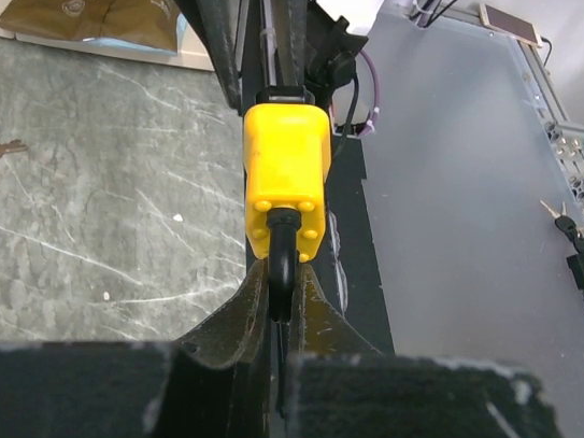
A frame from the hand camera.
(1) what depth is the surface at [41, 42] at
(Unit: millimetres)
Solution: I'd say 497 millimetres.
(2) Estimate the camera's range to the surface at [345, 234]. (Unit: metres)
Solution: Maybe 0.500 metres.
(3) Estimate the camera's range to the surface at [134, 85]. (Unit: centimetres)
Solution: Roughly 52.1 centimetres.
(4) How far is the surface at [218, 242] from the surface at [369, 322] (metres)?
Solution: I get 0.184 metres.
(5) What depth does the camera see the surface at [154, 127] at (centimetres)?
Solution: Roughly 49.9 centimetres.
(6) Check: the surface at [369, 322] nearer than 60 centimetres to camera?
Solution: Yes
